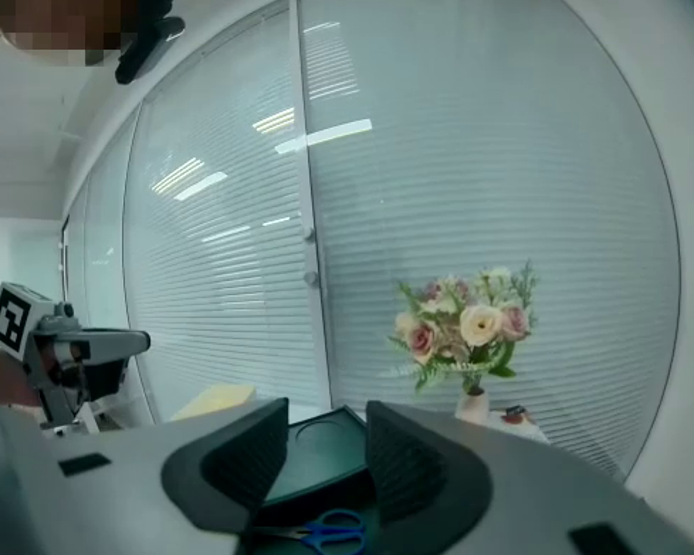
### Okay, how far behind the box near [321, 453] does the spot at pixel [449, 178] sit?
19.3cm

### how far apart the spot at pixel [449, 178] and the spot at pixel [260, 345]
65.0cm

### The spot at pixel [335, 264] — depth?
50.8cm

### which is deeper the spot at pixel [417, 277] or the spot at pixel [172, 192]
The spot at pixel [172, 192]

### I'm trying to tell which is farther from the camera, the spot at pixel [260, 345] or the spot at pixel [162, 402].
The spot at pixel [162, 402]

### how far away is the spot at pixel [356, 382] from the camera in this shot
49.7cm

